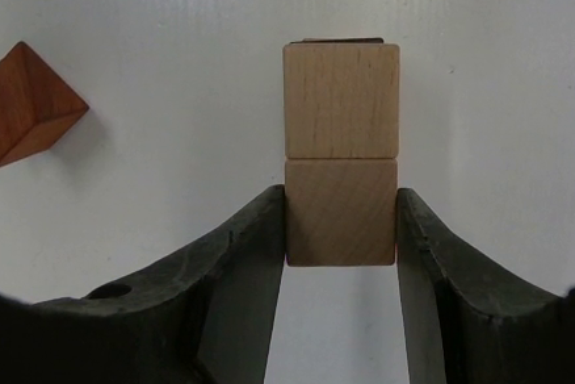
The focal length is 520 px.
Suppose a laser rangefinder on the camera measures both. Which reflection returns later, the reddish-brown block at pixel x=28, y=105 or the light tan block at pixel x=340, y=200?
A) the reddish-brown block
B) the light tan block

A

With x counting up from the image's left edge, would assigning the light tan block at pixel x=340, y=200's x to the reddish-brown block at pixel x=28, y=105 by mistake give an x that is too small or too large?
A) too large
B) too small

A

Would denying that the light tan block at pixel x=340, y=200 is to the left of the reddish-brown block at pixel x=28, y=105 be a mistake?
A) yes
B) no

B

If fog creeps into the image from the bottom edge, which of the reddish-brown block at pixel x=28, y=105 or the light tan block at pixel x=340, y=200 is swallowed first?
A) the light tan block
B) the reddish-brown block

A

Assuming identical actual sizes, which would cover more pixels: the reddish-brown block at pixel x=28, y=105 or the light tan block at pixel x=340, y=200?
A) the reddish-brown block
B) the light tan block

B

